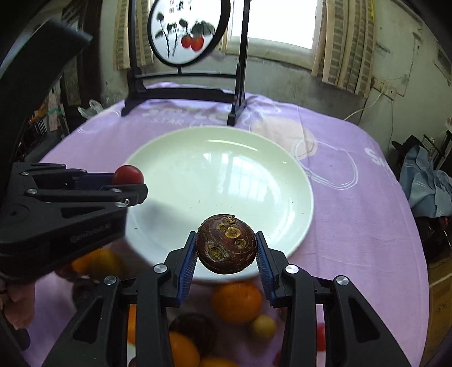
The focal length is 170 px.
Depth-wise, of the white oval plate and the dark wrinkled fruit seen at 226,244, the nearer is the dark wrinkled fruit.
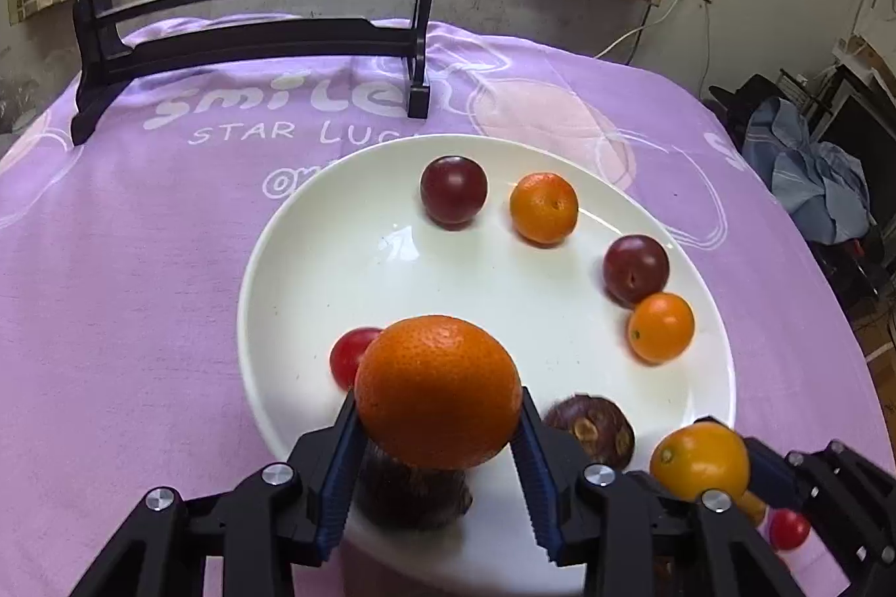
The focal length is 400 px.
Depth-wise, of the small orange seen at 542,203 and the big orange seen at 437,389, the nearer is the big orange.
